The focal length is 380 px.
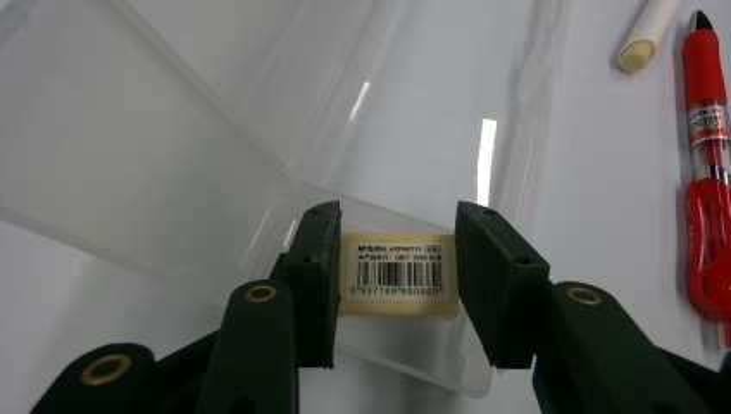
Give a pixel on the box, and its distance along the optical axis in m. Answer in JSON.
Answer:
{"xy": [173, 130], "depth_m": 0.085}

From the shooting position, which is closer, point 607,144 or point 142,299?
point 142,299

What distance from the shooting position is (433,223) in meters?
0.14

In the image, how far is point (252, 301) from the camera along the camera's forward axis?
0.07m

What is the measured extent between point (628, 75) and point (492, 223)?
0.430 ft

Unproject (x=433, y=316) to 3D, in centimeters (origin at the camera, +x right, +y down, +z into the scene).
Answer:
(1.6, 2.5, 8.6)

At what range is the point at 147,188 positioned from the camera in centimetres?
8.1

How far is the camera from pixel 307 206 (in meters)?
0.14

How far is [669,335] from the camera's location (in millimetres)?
123

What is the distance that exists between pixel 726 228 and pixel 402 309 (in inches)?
4.79

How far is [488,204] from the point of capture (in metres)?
0.14

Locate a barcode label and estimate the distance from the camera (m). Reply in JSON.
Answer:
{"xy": [397, 275], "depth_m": 0.088}

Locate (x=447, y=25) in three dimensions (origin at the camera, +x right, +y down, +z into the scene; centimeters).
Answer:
(3.8, -8.4, 17.2)

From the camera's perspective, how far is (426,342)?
0.12 m

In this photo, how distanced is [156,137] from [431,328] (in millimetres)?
96

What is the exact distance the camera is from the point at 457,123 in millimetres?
152

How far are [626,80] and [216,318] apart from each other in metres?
0.19

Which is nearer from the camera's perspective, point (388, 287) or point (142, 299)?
point (388, 287)

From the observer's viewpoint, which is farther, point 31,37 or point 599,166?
point 599,166
